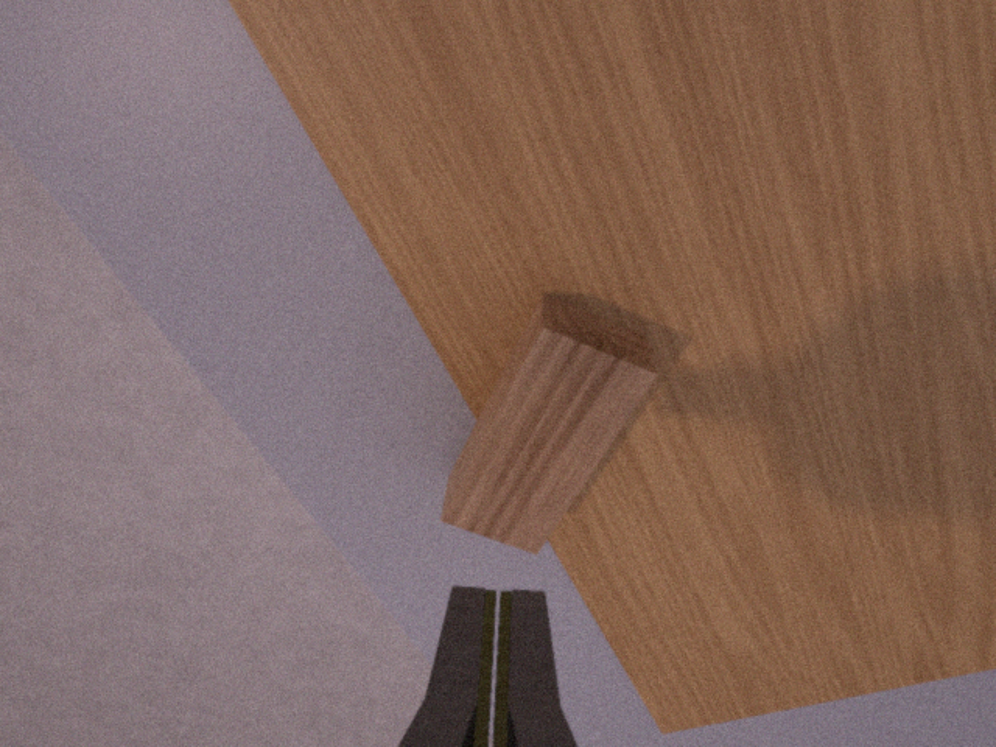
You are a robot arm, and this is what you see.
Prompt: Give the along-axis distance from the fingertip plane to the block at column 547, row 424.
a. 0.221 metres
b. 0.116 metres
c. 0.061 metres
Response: c.

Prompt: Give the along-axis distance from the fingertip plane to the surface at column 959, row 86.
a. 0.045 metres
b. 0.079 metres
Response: b.

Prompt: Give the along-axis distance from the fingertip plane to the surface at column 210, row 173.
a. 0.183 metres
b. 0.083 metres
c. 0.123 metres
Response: b.

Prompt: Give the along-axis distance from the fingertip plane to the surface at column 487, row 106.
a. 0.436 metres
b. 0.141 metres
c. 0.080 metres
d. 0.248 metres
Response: c.

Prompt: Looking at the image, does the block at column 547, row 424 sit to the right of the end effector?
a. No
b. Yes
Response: b.

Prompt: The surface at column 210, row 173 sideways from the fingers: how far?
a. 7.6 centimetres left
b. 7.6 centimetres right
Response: a.

